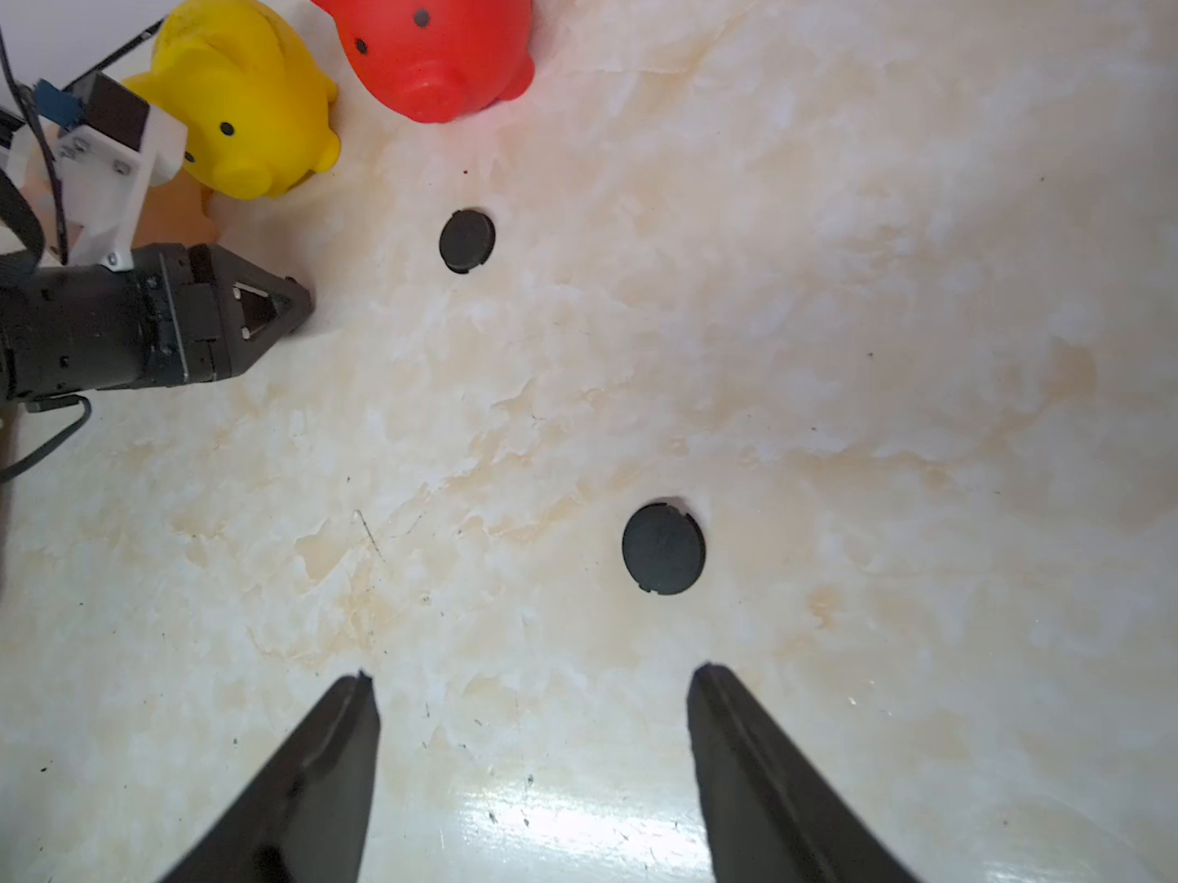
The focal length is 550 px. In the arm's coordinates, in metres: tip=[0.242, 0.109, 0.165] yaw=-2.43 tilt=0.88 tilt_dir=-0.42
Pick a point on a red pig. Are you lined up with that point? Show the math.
Red pig: pixel (436, 24)
Where the gripper would land if it went straight down: (707, 633)
Error right in the image ≈ -0.088 m
Error up in the image ≈ 0.257 m
Image right, in the arm's axes = (cos(yaw), sin(yaw)) = (cos(-2.43), sin(-2.43)) = (-0.757, -0.653)
Image up, in the arm's axes = (-sin(yaw), cos(yaw)) = (0.653, -0.757)
Move = error right * image right + error up * image up = -0.088 * (-0.757, -0.653) + 0.257 * (0.653, -0.757) = (0.234, -0.137) m
New position = tip + move = (0.242, 0.109) + (0.234, -0.137) = (0.476, -0.028) m
Distance to move = sqrt(0.234^2 + (-0.137)^2) = 0.271 m
Lined up (within 0.02 m)? 0.271 >= 0.02, so no
